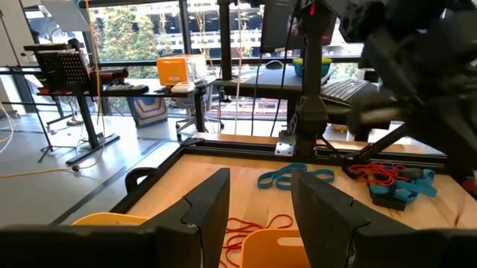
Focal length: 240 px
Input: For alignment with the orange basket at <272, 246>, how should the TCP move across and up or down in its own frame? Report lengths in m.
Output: You'd move 0.033 metres to the right and 0.202 metres down.
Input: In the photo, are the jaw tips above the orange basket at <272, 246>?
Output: Yes.
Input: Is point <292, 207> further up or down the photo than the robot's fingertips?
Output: In the photo, point <292, 207> appears further down.
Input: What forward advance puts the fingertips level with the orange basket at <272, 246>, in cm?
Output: Close to 16.6 centimetres.
